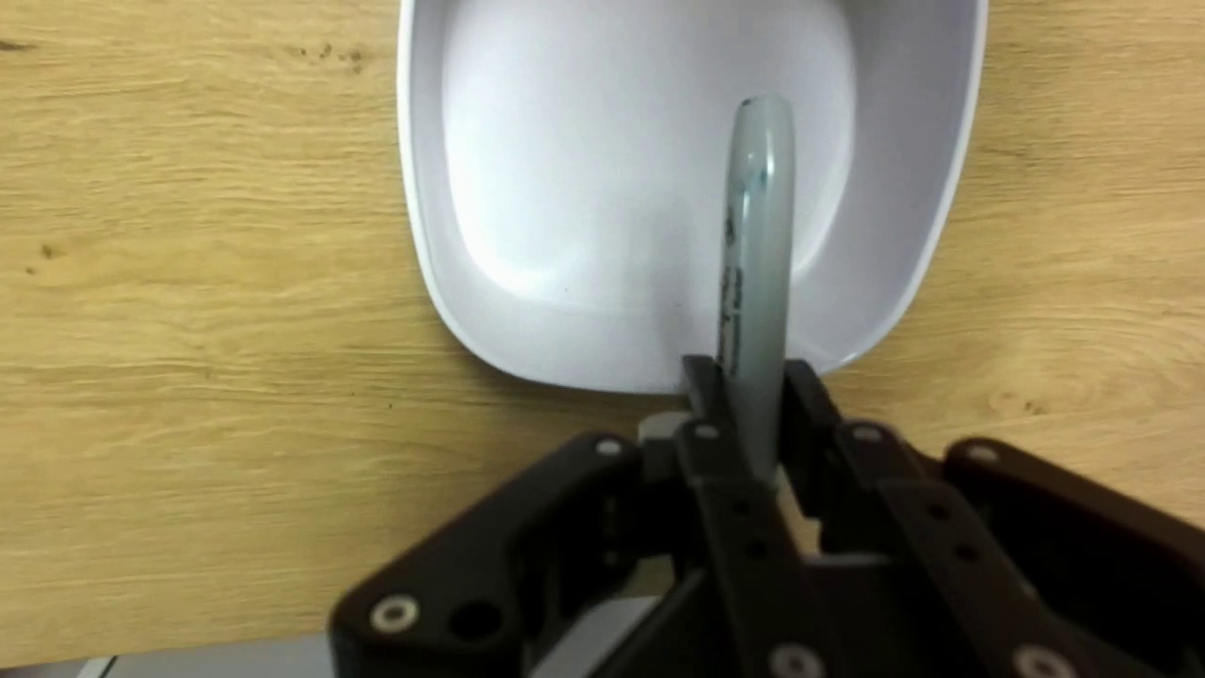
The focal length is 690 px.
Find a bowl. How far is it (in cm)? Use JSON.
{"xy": [602, 350], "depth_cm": 28.1}
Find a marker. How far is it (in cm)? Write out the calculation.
Position in the image: (758, 226)
Endpoints: (721, 286), (789, 290)
Apparent size = √((789 − 721)² + (290 − 286)²) = 68 px
True size ≈ 1.5 cm
Distance = focal length × true size ÷ apparent size = 690 × 1.5 ÷ 68 = 15.2 cm
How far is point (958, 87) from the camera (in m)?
0.22
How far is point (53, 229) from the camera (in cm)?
25.7
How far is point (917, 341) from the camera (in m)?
0.33
